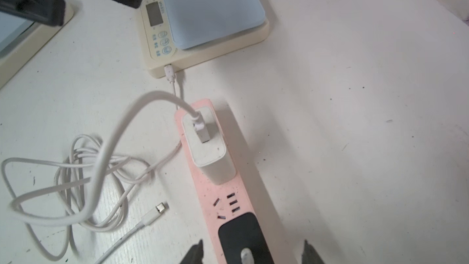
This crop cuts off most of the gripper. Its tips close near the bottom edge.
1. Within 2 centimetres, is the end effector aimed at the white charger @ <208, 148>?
Nope.
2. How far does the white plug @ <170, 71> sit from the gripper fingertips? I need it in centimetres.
24.6 centimetres.
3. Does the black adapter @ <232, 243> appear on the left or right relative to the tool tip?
Left.
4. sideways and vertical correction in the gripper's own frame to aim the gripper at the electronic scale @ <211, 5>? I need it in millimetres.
54 millimetres left, 98 millimetres up.
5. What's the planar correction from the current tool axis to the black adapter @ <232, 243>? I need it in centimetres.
1.2 centimetres left, 3.7 centimetres down.
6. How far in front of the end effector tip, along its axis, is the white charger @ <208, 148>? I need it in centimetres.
7.9 centimetres.
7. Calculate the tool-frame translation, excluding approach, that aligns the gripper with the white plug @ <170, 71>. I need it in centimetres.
10.4 centimetres left, 2.6 centimetres up.
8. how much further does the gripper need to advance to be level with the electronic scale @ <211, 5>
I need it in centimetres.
28.0 centimetres.
